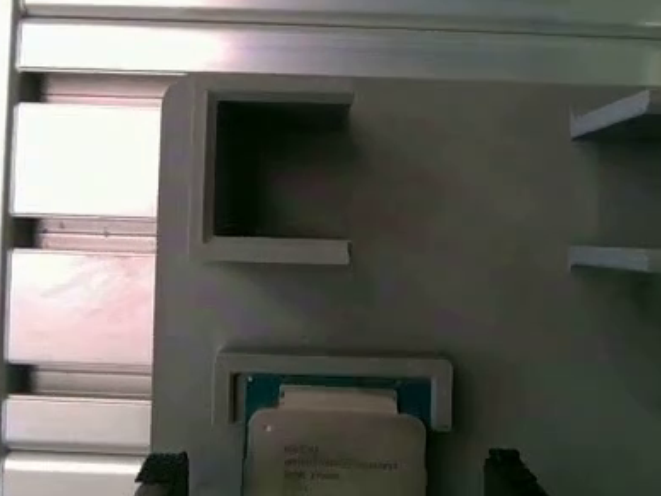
farther from camera (point (220, 50) vs point (285, 111)) - Point (220, 50).
range to the cpu at (334, 481) - 16 centimeters.
camera depth of point (152, 98) - 18 centimeters.
distance from camera to point (22, 106) - 18 centimeters.
point (288, 31) depth - 18 centimeters.
the cpu at (334, 481) to point (387, 380) straight line - 3 centimeters.
point (387, 380) distance from viewpoint - 17 centimeters.
